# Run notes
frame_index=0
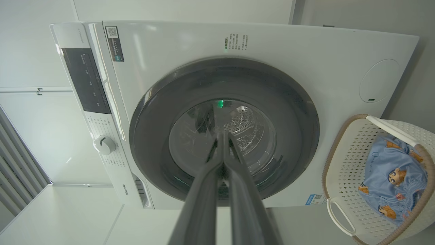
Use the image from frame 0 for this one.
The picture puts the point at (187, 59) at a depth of 33.2cm.
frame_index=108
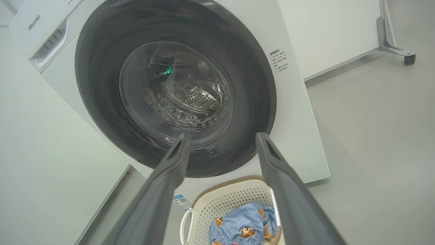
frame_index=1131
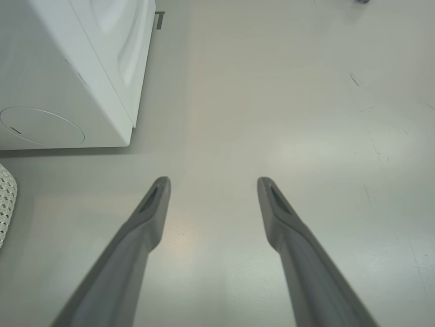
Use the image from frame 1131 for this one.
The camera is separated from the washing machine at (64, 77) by 22.3cm.
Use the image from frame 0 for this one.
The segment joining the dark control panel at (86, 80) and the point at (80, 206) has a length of 128.0cm.
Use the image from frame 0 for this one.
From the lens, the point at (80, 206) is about 116.4cm away.
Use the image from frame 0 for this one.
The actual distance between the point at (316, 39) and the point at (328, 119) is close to 20.2cm.
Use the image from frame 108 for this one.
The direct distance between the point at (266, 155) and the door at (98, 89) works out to 44.3cm.
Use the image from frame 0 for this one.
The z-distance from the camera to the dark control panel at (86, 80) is 35.0cm.
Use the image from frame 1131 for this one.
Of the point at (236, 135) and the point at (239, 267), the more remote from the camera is the point at (236, 135).
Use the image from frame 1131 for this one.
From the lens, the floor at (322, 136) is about 42.1cm away.
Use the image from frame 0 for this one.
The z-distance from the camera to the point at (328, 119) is 42.0cm.
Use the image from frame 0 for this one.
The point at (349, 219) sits 42.0cm from the camera.
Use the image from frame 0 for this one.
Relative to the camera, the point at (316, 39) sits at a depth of 32.4cm.
